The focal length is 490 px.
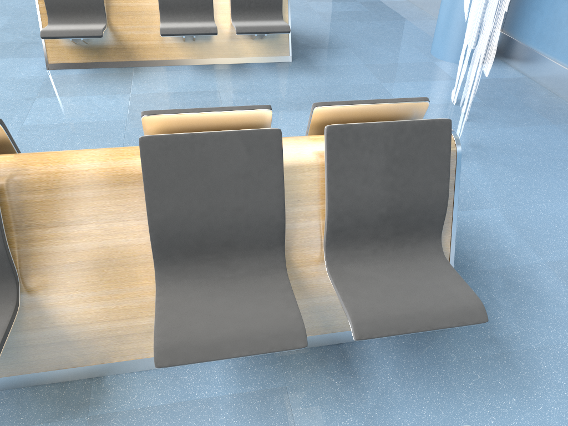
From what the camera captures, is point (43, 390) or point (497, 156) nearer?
point (43, 390)

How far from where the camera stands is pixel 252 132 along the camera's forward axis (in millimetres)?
1718

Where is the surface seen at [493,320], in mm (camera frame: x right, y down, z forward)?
(954, 488, 2235)

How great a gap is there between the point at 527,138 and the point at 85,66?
383cm

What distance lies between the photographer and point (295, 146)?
1.86m

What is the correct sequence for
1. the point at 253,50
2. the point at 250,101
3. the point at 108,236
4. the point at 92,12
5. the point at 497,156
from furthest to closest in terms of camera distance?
the point at 253,50 > the point at 92,12 > the point at 250,101 > the point at 497,156 > the point at 108,236

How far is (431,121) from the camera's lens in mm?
1836

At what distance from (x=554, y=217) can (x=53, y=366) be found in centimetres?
273

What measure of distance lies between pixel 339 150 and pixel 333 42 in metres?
4.00

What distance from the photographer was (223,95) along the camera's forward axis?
13.7ft

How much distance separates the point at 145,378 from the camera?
6.33 ft

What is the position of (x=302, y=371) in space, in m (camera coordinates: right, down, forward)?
(0.07, 0.64, 1.98)

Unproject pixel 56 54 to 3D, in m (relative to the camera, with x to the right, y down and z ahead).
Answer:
(-2.06, -1.44, 4.46)

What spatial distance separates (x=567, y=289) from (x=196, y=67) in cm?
361

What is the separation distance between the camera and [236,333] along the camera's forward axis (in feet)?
5.27

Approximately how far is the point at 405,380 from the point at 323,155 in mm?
953

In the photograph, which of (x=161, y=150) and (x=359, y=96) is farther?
(x=359, y=96)

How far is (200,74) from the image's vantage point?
4.53 meters

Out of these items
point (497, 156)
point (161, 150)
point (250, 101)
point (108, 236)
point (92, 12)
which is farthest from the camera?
point (92, 12)

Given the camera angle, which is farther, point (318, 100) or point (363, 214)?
point (318, 100)

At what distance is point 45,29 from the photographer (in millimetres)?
4109

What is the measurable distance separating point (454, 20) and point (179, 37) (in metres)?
2.66

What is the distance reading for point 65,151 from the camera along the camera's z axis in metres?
1.76
